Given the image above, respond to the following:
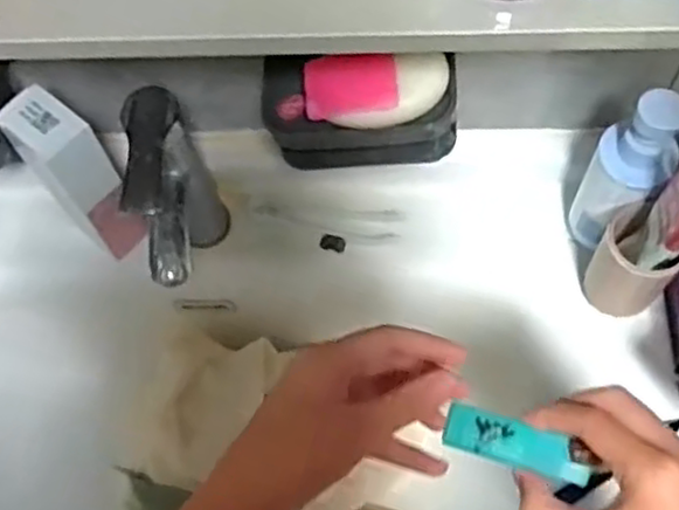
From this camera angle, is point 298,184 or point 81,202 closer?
point 81,202

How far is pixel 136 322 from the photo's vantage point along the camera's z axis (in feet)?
2.50

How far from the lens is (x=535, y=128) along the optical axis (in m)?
0.69

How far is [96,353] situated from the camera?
0.76 metres

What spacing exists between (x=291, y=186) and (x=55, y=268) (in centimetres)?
24.0

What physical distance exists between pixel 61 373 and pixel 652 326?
533 mm

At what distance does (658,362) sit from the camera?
2.130 ft

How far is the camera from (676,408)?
0.63 meters

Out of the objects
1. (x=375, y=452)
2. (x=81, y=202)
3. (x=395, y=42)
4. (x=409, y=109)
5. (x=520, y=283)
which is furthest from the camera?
(x=520, y=283)

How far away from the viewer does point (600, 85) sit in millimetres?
648

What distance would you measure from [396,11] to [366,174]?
23.6 cm

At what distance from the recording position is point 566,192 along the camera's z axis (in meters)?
0.70

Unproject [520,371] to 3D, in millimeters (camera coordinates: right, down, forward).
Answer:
(161, 103, 701)

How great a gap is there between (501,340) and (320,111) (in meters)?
0.29

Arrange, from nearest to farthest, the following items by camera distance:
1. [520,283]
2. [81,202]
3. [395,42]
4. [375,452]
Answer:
[375,452], [395,42], [81,202], [520,283]

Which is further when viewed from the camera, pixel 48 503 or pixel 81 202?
pixel 48 503

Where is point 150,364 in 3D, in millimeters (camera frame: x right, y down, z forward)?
(-181, 104, 759)

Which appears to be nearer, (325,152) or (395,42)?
(395,42)

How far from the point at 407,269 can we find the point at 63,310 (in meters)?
0.33

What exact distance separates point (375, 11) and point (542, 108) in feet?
0.84

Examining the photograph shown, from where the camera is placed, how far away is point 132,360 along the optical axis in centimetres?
76.0

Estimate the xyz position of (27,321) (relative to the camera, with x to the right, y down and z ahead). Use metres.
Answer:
(-0.290, 0.061, 0.742)

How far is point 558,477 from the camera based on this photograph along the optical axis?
15.86 inches
